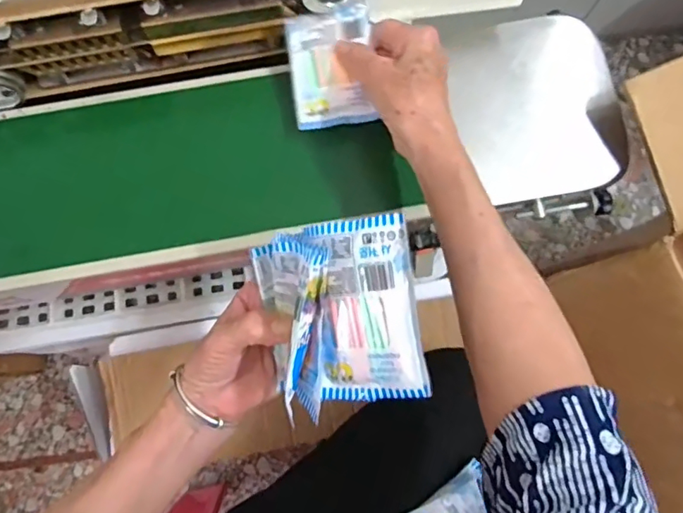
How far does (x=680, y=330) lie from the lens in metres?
0.42

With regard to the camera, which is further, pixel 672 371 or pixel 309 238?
pixel 672 371

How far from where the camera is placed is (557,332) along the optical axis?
0.946 ft

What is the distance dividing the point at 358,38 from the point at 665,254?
0.960 ft

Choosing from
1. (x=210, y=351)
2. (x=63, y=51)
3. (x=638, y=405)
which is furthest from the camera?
(x=638, y=405)

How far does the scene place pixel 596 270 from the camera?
0.46 metres

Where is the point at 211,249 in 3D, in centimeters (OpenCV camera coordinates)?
(-10.7, -0.6, 43.5)

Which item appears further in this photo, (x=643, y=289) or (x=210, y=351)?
(x=643, y=289)

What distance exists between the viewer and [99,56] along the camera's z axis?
41.1cm

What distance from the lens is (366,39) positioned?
408mm

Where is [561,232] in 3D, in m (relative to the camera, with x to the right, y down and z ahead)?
(0.362, -0.040, 0.879)

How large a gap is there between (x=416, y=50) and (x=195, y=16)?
0.17 m

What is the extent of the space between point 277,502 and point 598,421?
28.2 cm

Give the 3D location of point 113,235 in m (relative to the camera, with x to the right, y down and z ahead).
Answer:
(-0.293, -0.028, 0.674)

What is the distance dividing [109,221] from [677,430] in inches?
25.04

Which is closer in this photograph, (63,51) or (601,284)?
(63,51)

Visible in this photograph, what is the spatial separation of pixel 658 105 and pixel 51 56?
46.3cm

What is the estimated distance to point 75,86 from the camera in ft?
1.47

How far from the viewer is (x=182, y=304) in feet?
1.84

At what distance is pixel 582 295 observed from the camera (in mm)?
464

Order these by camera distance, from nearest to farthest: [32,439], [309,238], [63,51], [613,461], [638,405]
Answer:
[613,461], [309,238], [63,51], [638,405], [32,439]

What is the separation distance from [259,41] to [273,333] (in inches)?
10.36

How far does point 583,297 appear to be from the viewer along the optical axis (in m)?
0.46
